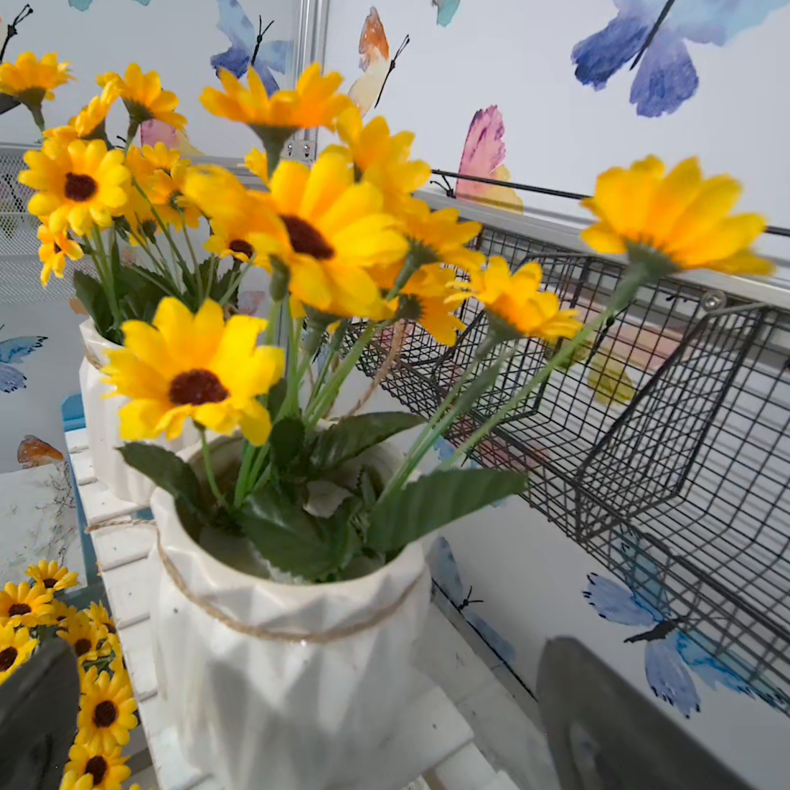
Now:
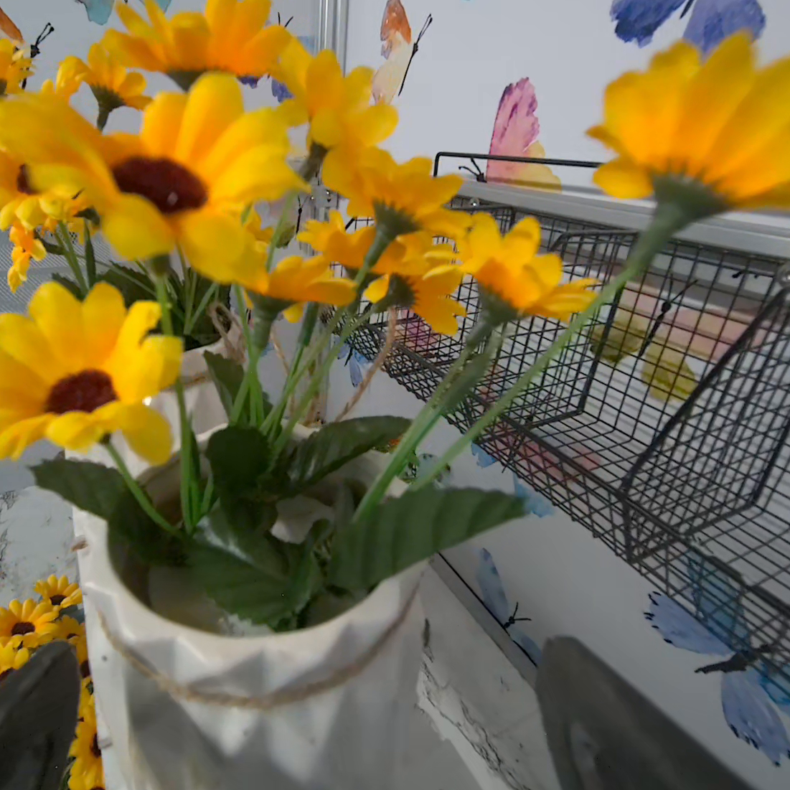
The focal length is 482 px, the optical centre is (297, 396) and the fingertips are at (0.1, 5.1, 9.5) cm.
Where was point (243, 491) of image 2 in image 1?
[280, 473]
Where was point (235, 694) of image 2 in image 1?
[297, 632]
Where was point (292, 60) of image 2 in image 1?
[346, 120]
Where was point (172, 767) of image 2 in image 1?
[235, 698]
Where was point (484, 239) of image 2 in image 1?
[496, 274]
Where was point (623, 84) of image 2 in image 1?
[610, 175]
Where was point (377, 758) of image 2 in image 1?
[395, 690]
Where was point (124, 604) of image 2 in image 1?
[205, 561]
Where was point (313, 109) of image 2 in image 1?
[364, 162]
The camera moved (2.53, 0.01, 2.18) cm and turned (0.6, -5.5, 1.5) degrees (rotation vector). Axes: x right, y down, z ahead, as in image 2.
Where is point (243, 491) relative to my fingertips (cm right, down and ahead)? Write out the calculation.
In image 1: (280, 473)
Lens distortion: small
With the camera's turn undone = (280, 473) rotated by (-0.6, 5.5, -1.5) degrees = (328, 478)
Parallax in x = 328 - 243 = 85 px
Pixels from centre = 328 - 297 = 31 px
Depth = (focal length * move right - pixels from centre * move ahead) / parallax = (482 * 2.53 - 31 * 2.18) / 85 = (1219.46 - 67.58) / 85 = 1151.88 / 85 = 13.6 cm
Right of the camera ≈ -1.5 cm
Down from the camera ≈ 2.5 cm
Offset = (right, down, depth) - fingertips = (-1.5, 2.5, 13.6) - (0.1, 5.1, 9.5) = (-1.6, -2.6, 4.1) cm
Between the fingers? no
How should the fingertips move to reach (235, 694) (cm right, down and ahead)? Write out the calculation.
In image 1: (297, 632)
Lens distortion: small
With the camera's turn undone = (297, 632) rotated by (-0.6, 5.5, -1.5) degrees = (350, 639)
Parallax in x = 350 - 235 = 115 px
Pixels from centre = 350 - 297 = 53 px
Depth = (focal length * move right - pixels from centre * move ahead) / parallax = (482 * 2.53 - 53 * 2.18) / 115 = (1219.46 - 115.54) / 115 = 1103.92 / 115 = 9.6 cm
Right of the camera ≈ -1.2 cm
Down from the camera ≈ 5.5 cm
Offset = (right, down, depth) - fingertips = (-1.2, 5.5, 9.6) - (0.1, 5.1, 9.5) = (-1.3, 0.4, 0.1) cm
Between the fingers? yes
